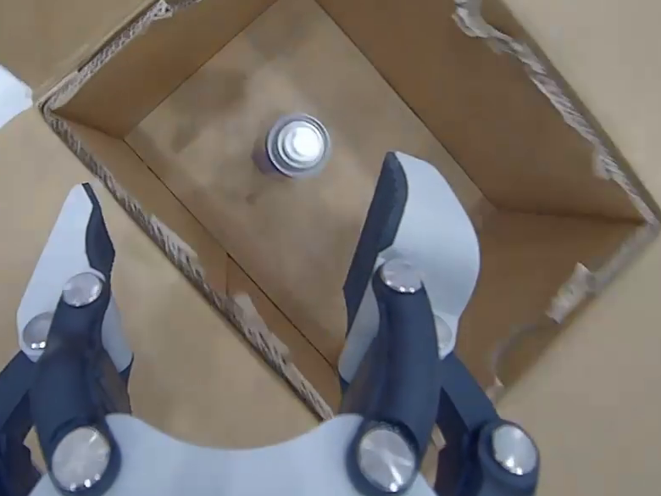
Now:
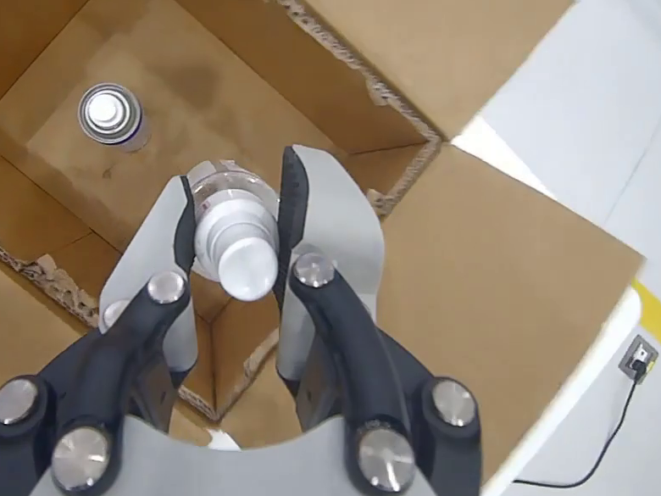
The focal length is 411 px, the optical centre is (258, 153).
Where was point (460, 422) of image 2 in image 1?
on the gripper
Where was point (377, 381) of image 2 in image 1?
on the gripper
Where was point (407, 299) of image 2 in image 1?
[613, 389]
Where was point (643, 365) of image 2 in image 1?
out of view
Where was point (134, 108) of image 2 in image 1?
[331, 145]
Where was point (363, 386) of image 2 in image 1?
on the gripper
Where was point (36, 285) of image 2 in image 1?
[239, 327]
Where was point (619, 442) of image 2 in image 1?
out of view
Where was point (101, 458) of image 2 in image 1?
on the gripper
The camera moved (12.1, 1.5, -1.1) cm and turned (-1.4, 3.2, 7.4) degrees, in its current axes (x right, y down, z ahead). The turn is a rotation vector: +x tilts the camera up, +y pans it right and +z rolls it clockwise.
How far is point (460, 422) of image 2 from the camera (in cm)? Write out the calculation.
Same point in image 1: it moves with the camera, so can't triangulate
Depth ≈ 6.4 cm
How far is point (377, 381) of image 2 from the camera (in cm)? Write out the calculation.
Same point in image 1: it moves with the camera, so can't triangulate
Depth ≈ 6.6 cm
